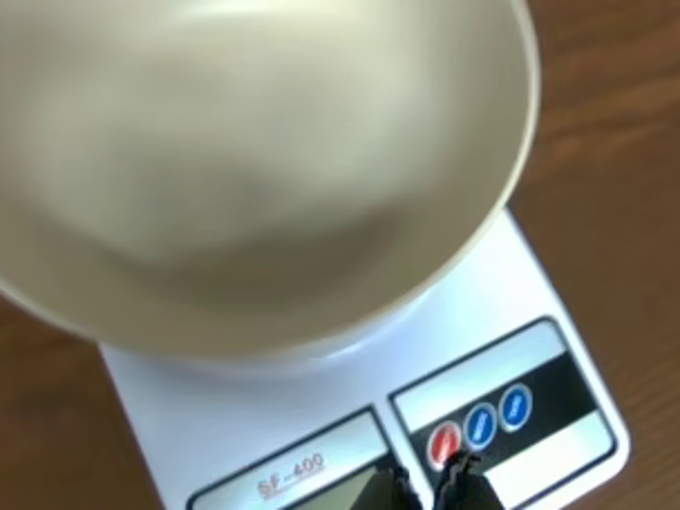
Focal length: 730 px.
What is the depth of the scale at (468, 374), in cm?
24.9
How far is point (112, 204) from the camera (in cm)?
23.9
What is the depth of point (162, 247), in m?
0.241
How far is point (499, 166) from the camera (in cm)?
20.0
